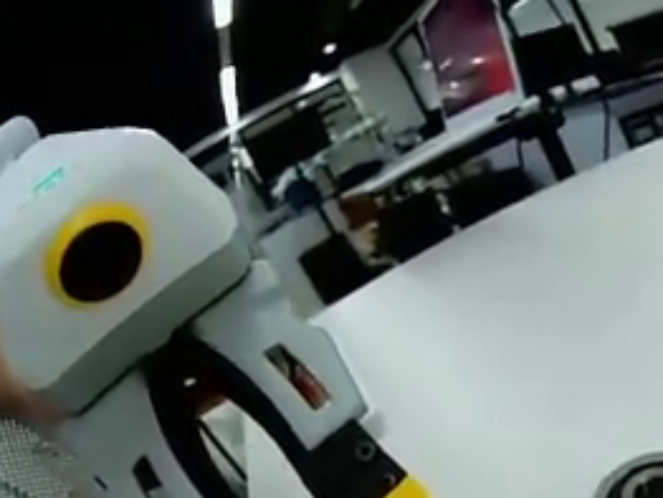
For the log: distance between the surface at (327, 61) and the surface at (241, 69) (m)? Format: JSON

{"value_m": 0.75}

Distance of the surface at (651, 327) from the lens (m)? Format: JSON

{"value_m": 0.23}

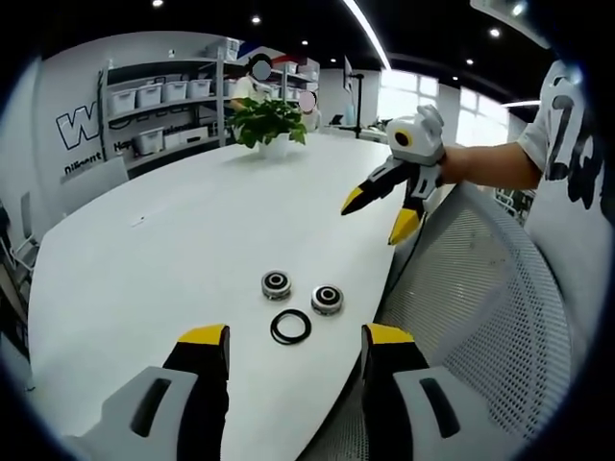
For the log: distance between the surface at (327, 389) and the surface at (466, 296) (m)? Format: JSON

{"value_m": 0.18}

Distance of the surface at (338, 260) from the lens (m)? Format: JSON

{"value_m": 0.34}

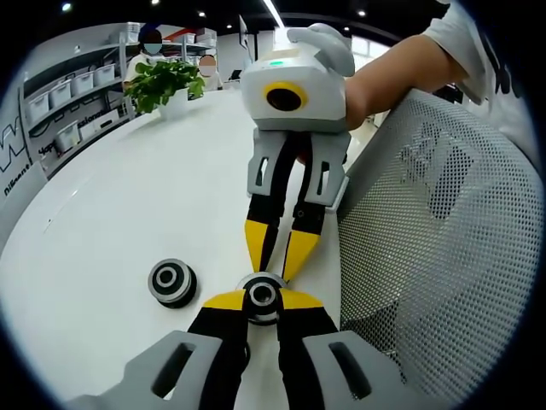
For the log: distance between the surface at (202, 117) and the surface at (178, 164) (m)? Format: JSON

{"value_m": 0.39}

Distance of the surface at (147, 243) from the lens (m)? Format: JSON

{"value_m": 0.17}

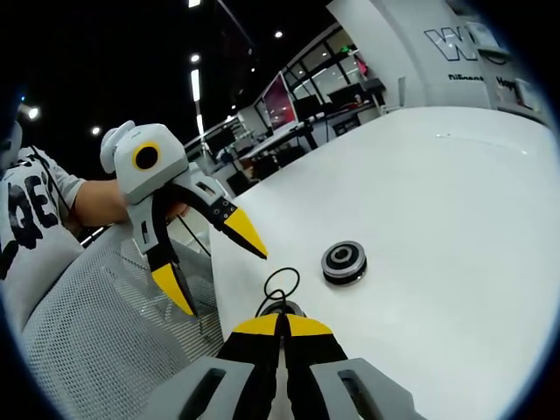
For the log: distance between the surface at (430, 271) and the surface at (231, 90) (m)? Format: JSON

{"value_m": 4.27}

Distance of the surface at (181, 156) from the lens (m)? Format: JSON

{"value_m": 0.15}

